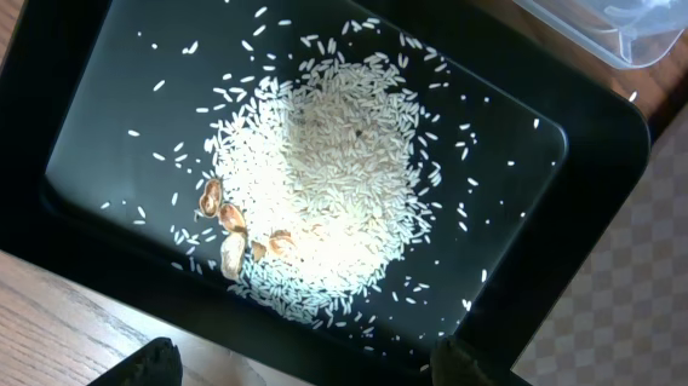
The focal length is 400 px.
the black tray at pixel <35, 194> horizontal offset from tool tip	13.9 cm left
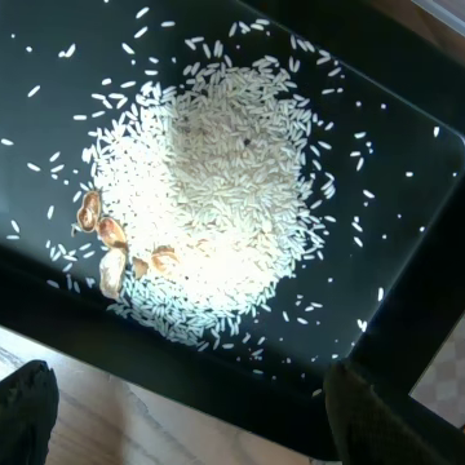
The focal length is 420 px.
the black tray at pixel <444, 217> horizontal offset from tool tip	13.6 cm right
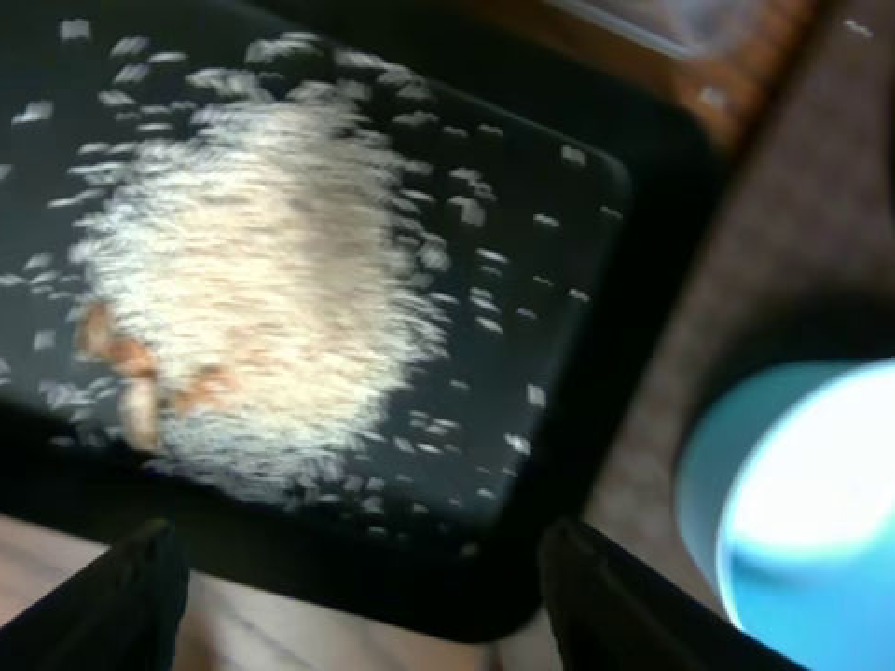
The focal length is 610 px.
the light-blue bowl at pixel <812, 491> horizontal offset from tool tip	18.8 cm right
